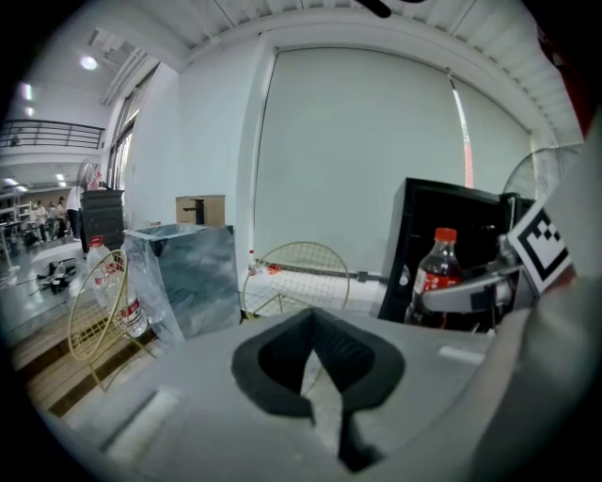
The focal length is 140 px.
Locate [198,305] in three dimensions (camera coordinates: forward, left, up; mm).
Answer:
(576, 547, -342)

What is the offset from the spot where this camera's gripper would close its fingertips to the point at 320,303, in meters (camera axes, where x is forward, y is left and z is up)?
(0.744, -0.087, -0.365)

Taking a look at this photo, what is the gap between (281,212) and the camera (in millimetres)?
1019

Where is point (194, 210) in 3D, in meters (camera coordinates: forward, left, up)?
(0.800, 0.752, 0.190)

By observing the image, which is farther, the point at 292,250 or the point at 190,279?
the point at 292,250

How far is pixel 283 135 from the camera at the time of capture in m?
0.903

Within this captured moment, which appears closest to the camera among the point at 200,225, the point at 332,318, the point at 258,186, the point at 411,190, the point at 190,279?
the point at 332,318

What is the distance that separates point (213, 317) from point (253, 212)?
782mm

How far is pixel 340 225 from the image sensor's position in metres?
0.943

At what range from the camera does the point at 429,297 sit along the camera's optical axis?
133mm

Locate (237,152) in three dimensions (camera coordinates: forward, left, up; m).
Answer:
(0.775, 0.438, 0.551)

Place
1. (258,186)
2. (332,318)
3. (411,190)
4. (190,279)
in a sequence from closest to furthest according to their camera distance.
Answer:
(332,318) → (411,190) → (190,279) → (258,186)

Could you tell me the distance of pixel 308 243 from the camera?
37.96 inches

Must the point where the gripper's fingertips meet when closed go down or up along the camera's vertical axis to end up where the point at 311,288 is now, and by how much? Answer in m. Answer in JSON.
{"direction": "down", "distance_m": 0.269}

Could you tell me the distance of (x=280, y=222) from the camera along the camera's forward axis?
3.393 feet

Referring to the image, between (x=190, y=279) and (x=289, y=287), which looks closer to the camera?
(x=190, y=279)

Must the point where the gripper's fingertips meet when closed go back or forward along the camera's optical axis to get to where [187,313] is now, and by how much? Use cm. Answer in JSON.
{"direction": "forward", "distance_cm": 40.0}

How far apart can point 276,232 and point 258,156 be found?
2.001 ft

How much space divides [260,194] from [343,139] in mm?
724

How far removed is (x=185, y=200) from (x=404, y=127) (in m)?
1.660

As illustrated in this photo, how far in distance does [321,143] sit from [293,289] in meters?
1.002

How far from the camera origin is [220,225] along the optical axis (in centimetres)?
84.3

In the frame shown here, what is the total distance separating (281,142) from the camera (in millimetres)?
918

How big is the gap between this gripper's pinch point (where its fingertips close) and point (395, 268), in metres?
0.410

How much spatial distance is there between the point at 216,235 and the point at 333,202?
751mm

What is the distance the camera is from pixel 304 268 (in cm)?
105.3

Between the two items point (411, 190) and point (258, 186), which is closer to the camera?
point (411, 190)
